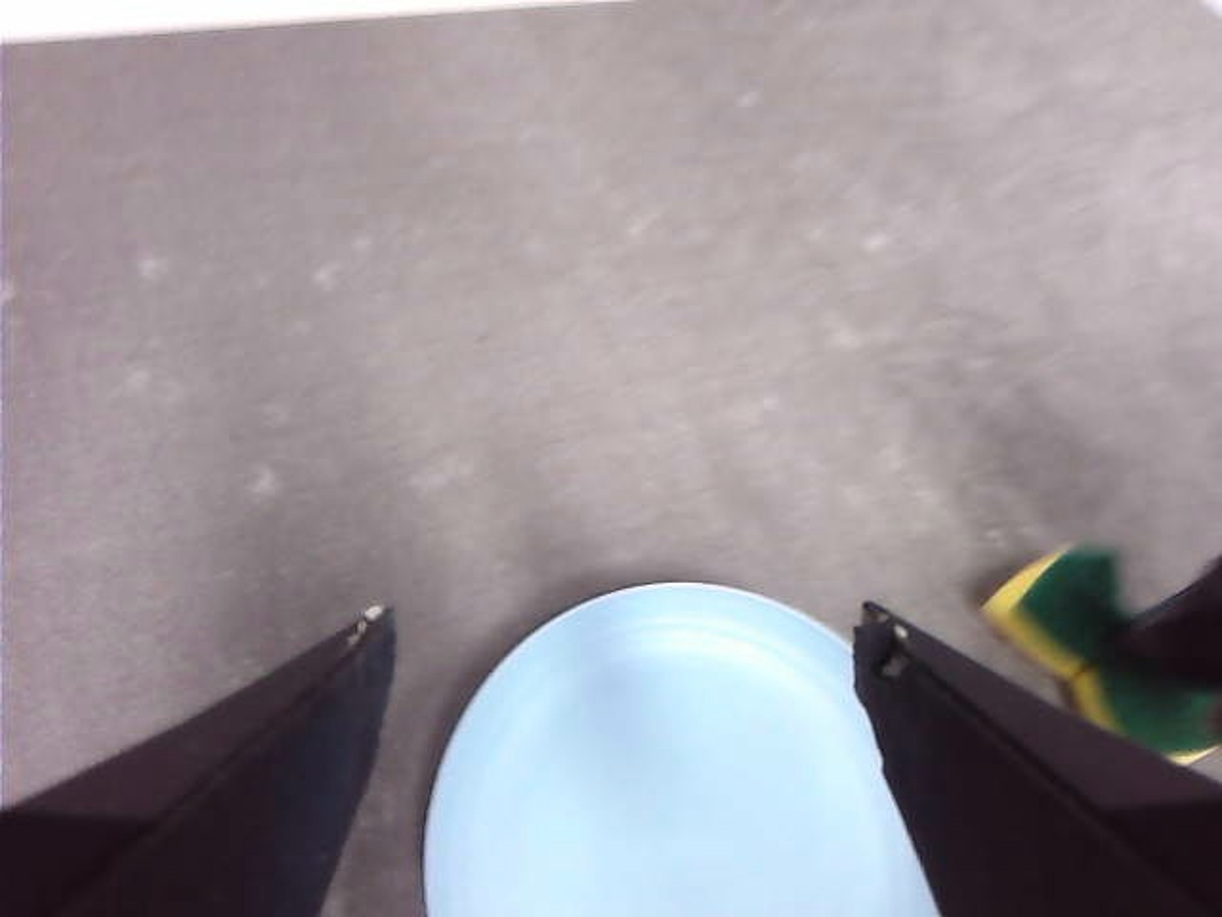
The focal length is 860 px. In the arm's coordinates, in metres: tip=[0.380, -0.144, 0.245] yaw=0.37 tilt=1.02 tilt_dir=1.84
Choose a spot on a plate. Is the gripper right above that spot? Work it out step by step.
Plate: pixel (671, 765)
Going straight down, the gripper lands: below the picture
Gap right in the picture: about 0.053 m
Gap up in the picture: about 0.061 m
Picture right, in the arm's axes = (cos(yaw), sin(yaw)) = (cos(0.37), sin(0.37)) = (0.932, 0.362)
Picture up, in the arm's axes = (-sin(yaw), cos(yaw)) = (-0.362, 0.932)
Move = gap right * picture right + gap up * picture up = 0.053 * (0.932, 0.362) + 0.061 * (-0.362, 0.932) = (0.027, 0.076) m
Target = tip + move = (0.380, -0.144) + (0.027, 0.076) = (0.407, -0.068) m
Distance to move = sqrt(0.027^2 + 0.076^2) = 0.081 m
Lined up (within 0.02 m)? 0.081 >= 0.02, so no
